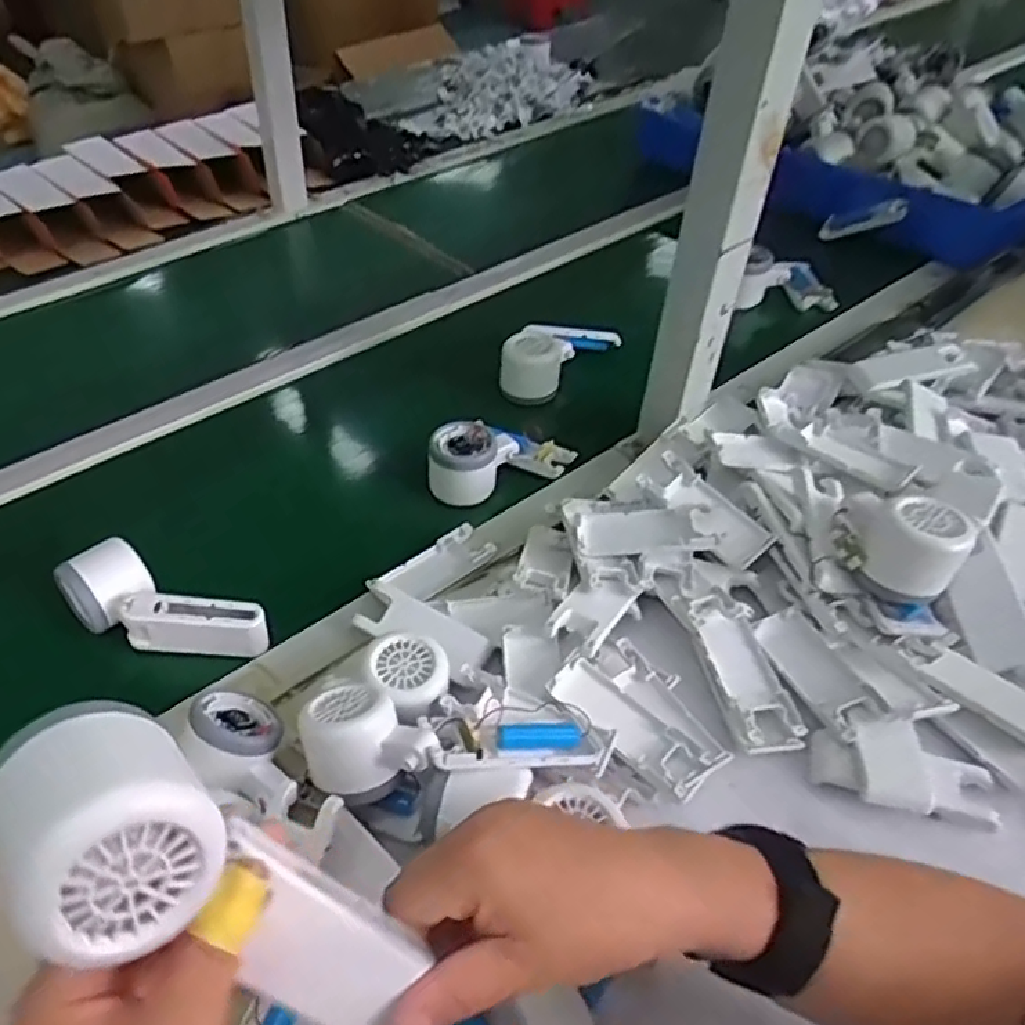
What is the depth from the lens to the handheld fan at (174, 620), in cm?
59.4
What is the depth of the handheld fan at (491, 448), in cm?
72.1
